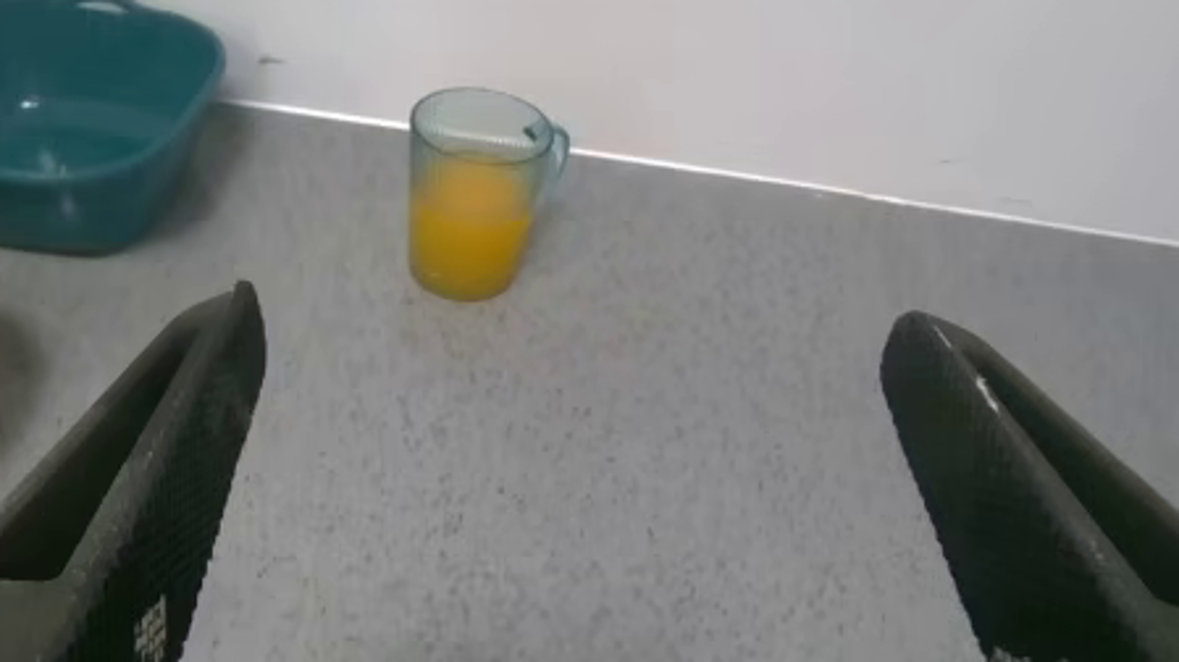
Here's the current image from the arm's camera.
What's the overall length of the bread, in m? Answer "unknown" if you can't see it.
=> unknown
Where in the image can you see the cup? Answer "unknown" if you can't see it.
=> (x=476, y=195)
